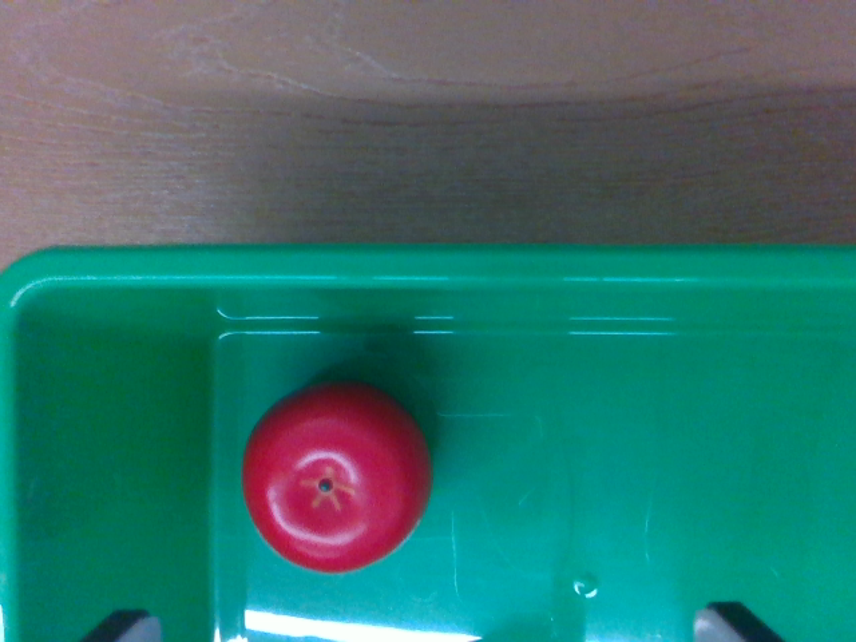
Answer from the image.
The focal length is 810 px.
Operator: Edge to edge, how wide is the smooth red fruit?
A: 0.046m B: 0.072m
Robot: B: 0.072m
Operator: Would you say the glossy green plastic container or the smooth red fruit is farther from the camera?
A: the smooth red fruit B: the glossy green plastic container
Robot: B: the glossy green plastic container
